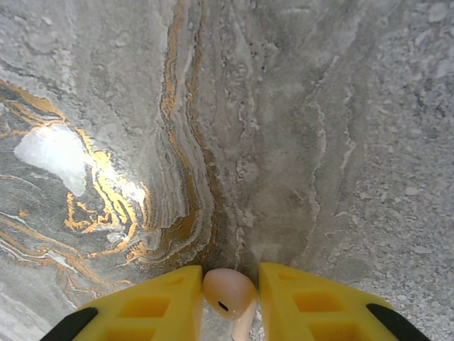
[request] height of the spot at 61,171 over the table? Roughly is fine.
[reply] 0 mm
